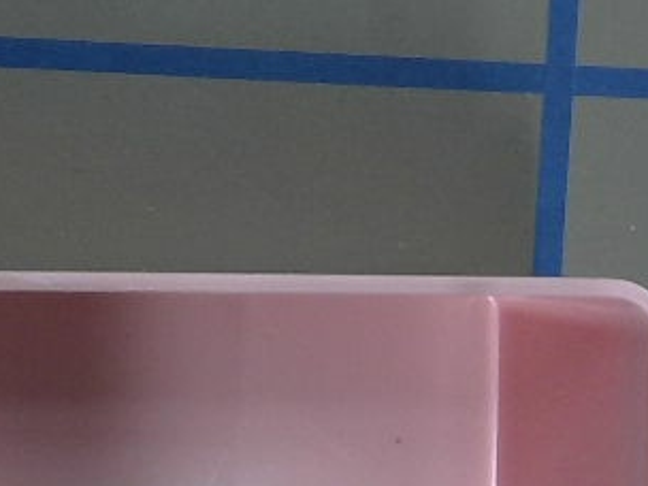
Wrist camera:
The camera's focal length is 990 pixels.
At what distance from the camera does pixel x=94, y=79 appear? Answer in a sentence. Its depth is about 32.3 centimeters.
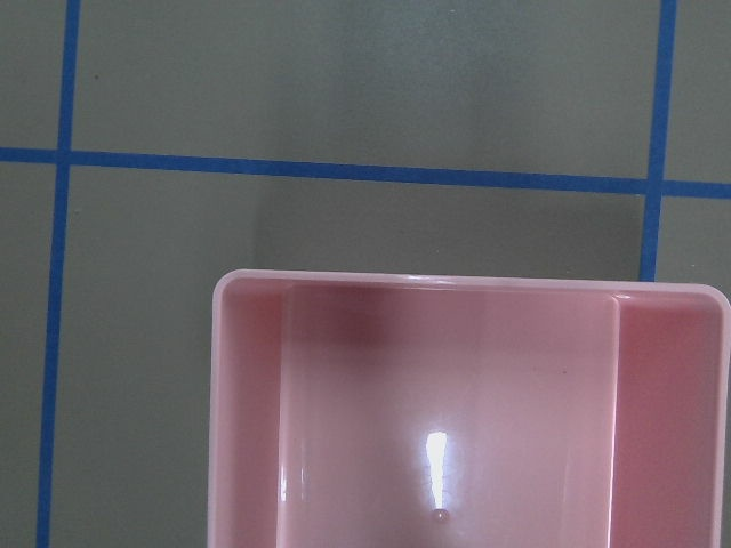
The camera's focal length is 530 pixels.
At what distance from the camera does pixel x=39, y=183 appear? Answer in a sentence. Its depth is about 37.6 centimeters.
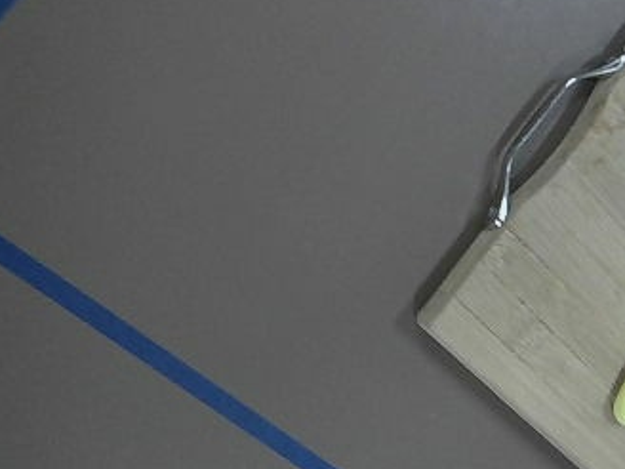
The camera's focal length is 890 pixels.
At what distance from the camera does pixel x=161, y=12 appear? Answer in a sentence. Its depth is about 38.1 centimeters.
